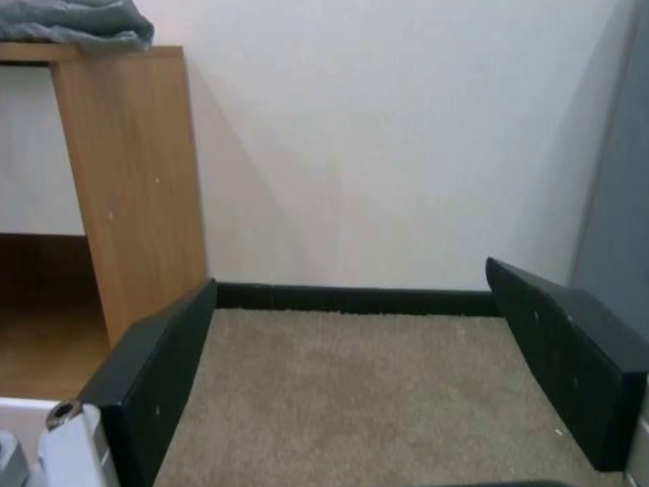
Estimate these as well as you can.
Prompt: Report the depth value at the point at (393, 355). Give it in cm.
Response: About 70.3 centimetres.

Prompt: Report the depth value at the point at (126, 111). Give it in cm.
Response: About 46.9 centimetres.

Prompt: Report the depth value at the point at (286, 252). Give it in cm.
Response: About 77.2 centimetres.

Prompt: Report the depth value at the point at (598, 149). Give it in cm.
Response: About 69.7 centimetres.

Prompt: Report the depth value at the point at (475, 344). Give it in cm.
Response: About 73.5 centimetres.

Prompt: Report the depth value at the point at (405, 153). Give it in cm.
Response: About 70.2 centimetres.

